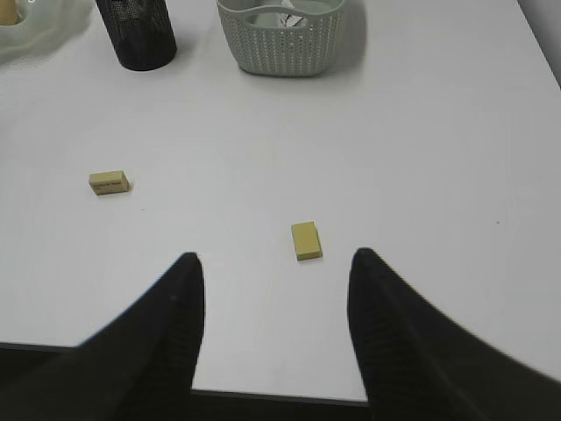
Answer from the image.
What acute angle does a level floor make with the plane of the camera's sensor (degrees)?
Approx. 35°.
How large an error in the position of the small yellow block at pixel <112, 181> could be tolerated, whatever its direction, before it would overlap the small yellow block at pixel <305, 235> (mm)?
Approx. 170 mm.
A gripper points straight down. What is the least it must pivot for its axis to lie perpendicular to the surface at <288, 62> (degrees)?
Approx. 83°.
